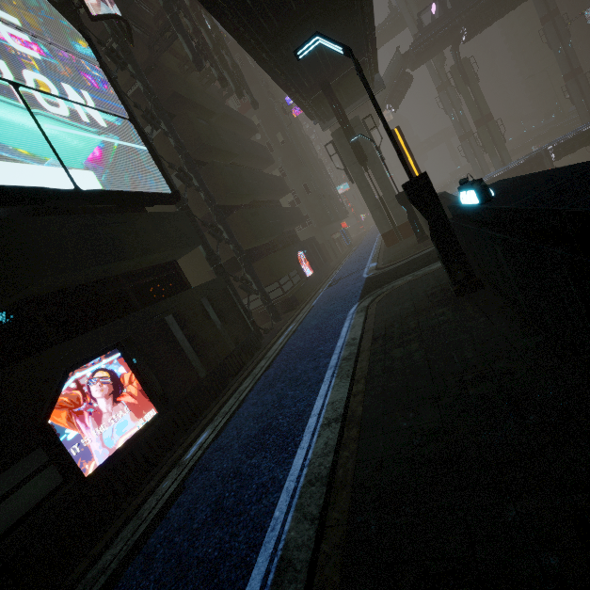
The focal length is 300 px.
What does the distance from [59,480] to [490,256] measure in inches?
359

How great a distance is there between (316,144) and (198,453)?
81.6m

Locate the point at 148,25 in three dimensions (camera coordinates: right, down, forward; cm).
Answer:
(-937, -1720, 1911)

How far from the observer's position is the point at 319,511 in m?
3.65

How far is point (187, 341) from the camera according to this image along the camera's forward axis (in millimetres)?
9488

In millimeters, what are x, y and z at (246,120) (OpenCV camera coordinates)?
(-4058, -14488, 24938)

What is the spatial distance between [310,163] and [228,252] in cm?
2559

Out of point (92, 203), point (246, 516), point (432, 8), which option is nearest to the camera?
point (246, 516)

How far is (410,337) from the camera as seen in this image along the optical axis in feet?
21.8

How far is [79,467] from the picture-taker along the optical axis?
5.88 meters

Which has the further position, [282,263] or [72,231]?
[282,263]

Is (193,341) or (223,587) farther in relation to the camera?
(193,341)

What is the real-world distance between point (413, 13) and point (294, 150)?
39.2 metres

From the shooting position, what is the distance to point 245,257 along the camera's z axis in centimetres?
1610

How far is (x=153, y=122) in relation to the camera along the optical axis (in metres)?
14.1

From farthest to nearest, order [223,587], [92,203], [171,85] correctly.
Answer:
[171,85]
[92,203]
[223,587]

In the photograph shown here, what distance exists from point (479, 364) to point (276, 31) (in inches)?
568

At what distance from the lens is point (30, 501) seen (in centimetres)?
538

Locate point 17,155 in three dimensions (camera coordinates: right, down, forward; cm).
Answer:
(-654, -328, 708)

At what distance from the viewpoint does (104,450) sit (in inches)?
251

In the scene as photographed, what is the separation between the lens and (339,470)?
4.01 meters

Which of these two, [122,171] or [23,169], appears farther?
[122,171]

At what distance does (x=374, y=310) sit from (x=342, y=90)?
18042 mm
